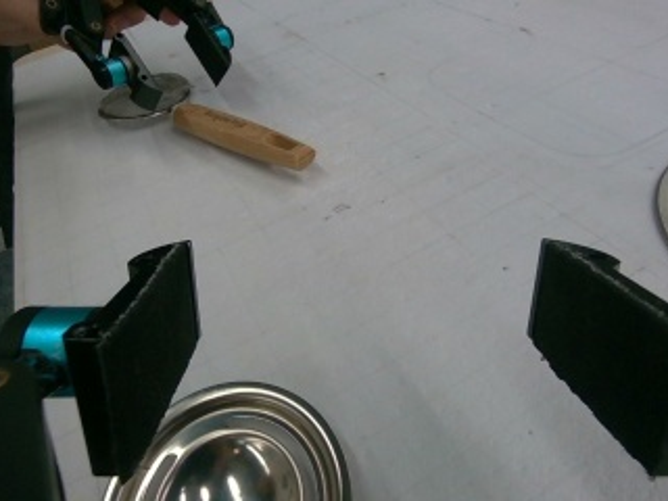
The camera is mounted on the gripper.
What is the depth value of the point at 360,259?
205 mm
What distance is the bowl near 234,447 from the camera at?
142 mm
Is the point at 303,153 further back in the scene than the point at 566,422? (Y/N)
Y
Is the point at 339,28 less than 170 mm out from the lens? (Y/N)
N
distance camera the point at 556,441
141 mm
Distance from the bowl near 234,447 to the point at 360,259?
96 mm
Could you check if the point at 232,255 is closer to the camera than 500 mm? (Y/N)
Y
